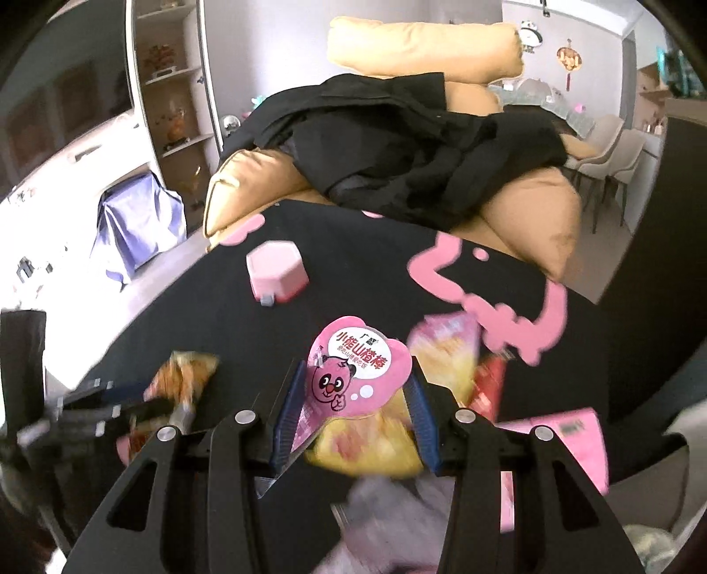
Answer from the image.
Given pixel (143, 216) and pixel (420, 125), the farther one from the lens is pixel (143, 216).
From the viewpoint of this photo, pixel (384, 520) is 14.0 cm away.
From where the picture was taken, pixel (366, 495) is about 15.1 cm away.
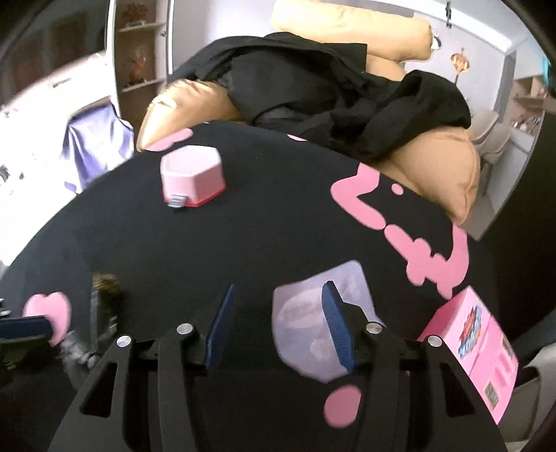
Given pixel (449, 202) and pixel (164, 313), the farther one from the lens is pixel (449, 202).
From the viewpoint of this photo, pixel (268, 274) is 15.8 cm away.
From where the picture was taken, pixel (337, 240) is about 18.9 cm away.
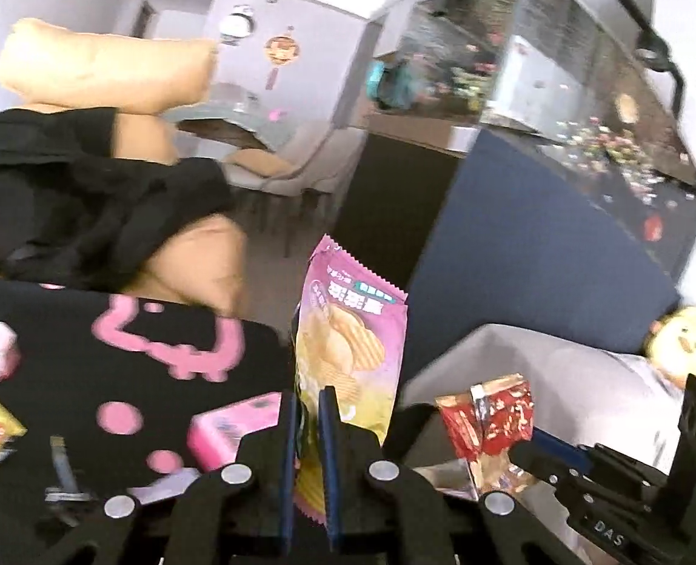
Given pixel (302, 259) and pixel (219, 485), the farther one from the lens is pixel (302, 259).
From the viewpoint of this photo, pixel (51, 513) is 18.1 cm away.
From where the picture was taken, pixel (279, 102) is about 395.1 cm away.
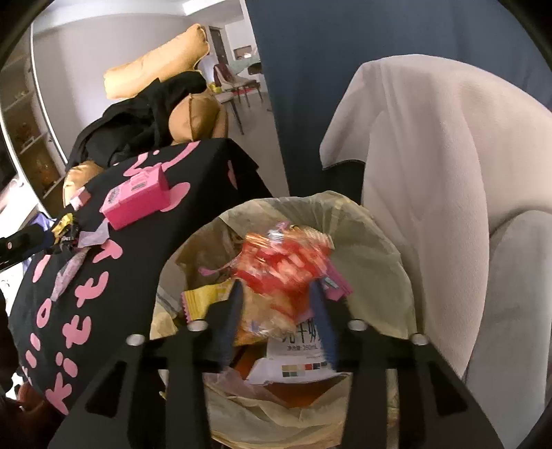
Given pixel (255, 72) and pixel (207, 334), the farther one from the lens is pixel (255, 72).
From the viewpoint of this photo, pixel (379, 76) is 16.8 cm away.
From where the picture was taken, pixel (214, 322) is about 8.2 cm away.
